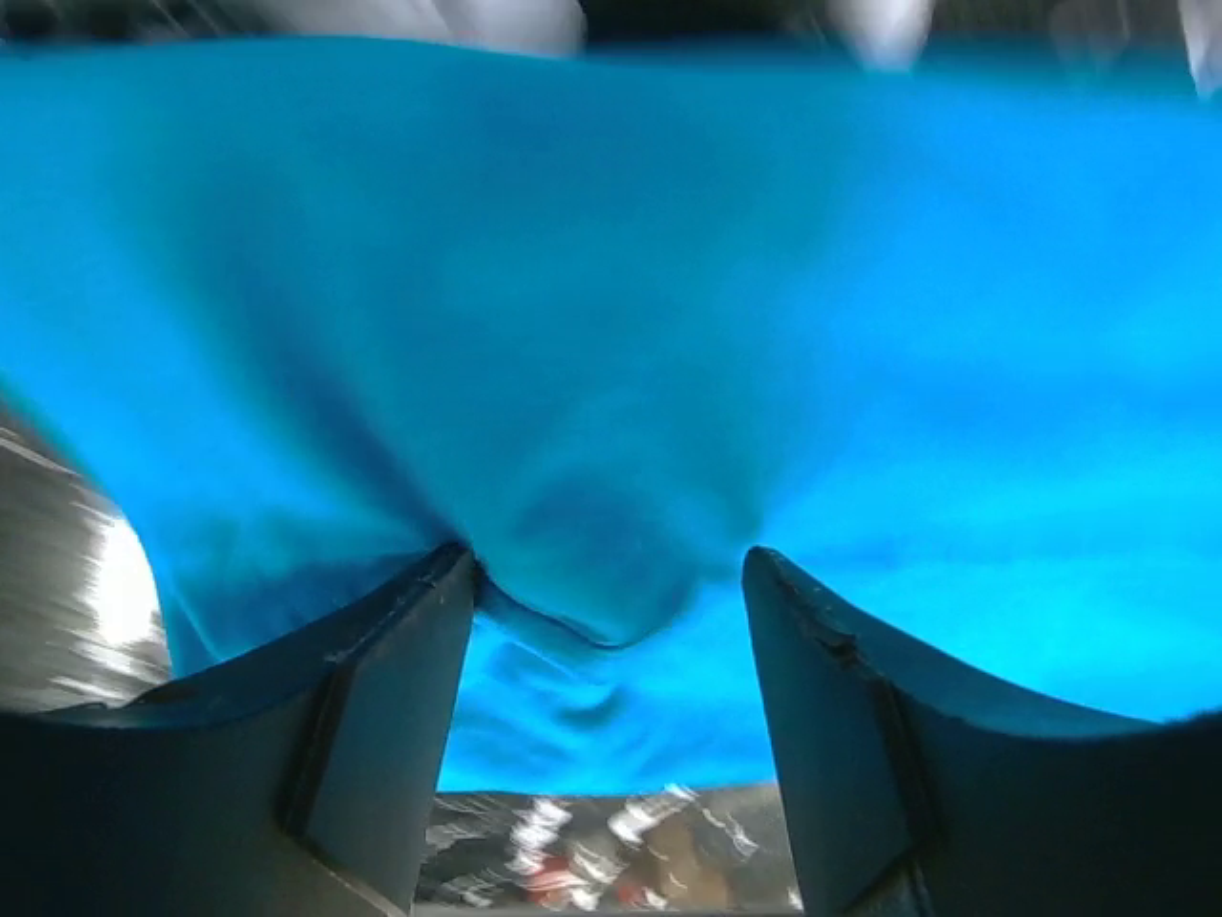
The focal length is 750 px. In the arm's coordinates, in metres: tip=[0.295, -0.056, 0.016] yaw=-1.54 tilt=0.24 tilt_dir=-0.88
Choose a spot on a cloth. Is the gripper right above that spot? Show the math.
Cloth: at (354, 304)
Where the gripper would land: (601, 551)
Offset right in the picture: about -0.036 m
Offset up in the picture: about 0.058 m
Picture right, in the arm's axes = (cos(yaw), sin(yaw)) = (cos(-1.54), sin(-1.54)) = (0.031, -1.000)
Picture up, in the arm's axes = (-sin(yaw), cos(yaw)) = (1.000, 0.031)
Move = offset right * picture right + offset up * picture up = -0.036 * (0.031, -1.000) + 0.058 * (1.000, 0.031) = (0.057, 0.038) m
New position = tip + move = (0.295, -0.056) + (0.057, 0.038) = (0.352, -0.018) m
Length of the move = sqrt(0.057^2 + 0.038^2) = 0.069 m
Lined up (within 0.02 m)? 0.069 >= 0.02, so no
